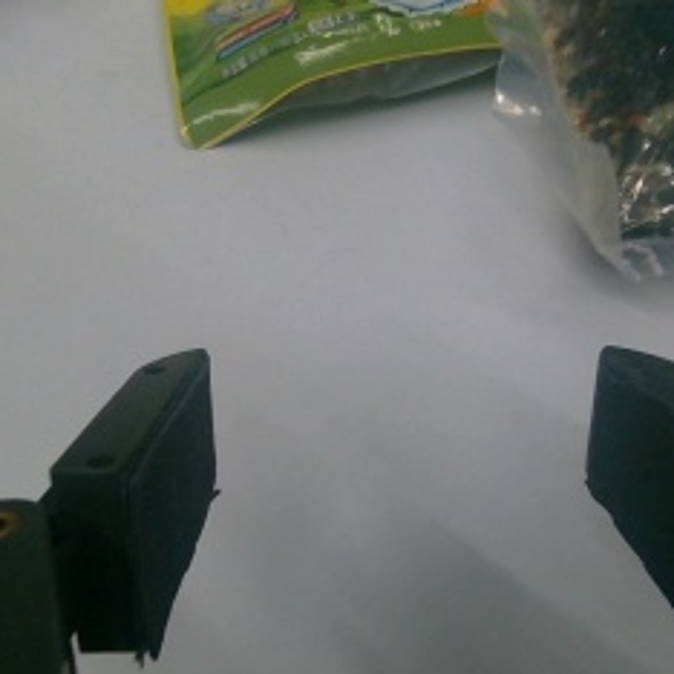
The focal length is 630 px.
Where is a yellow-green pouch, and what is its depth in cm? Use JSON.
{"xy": [315, 50], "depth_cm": 21.8}
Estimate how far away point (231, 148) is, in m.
0.222
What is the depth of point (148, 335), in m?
0.170
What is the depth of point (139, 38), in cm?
28.3
